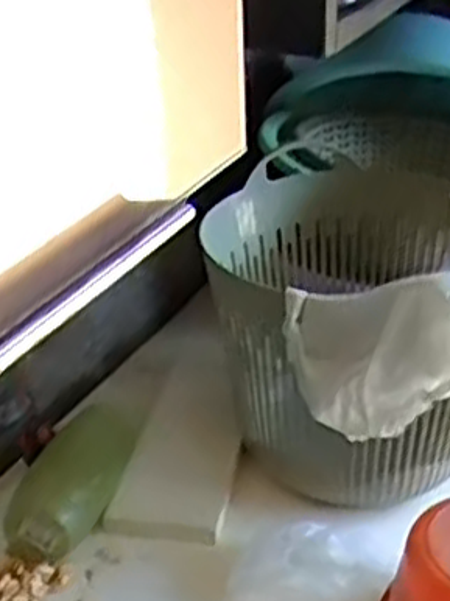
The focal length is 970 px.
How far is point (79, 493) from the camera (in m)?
0.822
